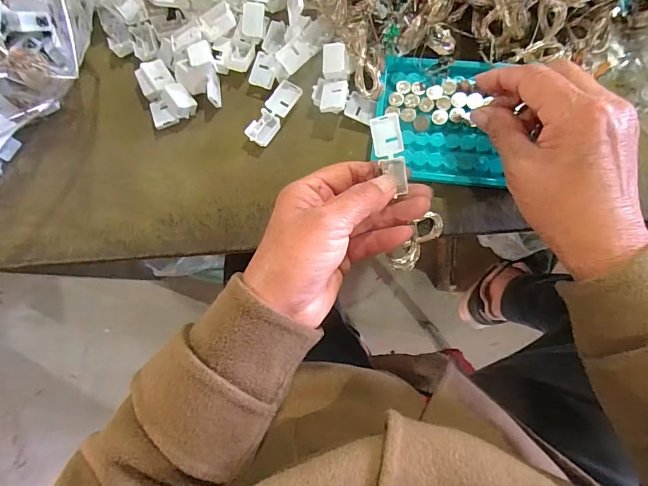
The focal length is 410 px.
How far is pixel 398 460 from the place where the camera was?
0.20 metres

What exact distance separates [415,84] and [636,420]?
26.1 centimetres

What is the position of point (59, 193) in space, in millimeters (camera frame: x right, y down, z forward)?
(-218, -40, 335)

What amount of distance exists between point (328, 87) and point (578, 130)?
174 mm

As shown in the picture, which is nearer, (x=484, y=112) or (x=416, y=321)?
(x=484, y=112)

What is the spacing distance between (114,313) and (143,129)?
82.9 cm

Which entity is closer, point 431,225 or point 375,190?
point 375,190

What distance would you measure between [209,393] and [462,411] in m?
0.21

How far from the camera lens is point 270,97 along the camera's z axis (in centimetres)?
32.3

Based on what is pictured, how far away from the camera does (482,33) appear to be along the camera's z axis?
12.06 inches

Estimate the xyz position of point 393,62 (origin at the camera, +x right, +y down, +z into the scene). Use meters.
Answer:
(0.054, -0.140, 0.316)

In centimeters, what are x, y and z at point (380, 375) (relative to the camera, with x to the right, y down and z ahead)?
(5.2, 12.1, 37.3)

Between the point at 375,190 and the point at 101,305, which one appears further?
the point at 101,305

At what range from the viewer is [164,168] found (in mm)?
331

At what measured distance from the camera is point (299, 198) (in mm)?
259

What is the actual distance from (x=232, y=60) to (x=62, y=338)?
3.315ft

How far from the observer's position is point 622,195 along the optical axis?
0.736 ft

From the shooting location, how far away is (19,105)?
12.13 inches

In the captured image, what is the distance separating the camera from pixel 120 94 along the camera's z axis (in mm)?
341

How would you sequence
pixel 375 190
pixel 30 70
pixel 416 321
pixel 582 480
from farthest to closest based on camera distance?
1. pixel 416 321
2. pixel 582 480
3. pixel 30 70
4. pixel 375 190

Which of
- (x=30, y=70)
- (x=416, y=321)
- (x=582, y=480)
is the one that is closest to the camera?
(x=30, y=70)

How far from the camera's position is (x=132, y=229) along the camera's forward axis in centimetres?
32.9

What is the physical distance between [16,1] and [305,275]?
312mm
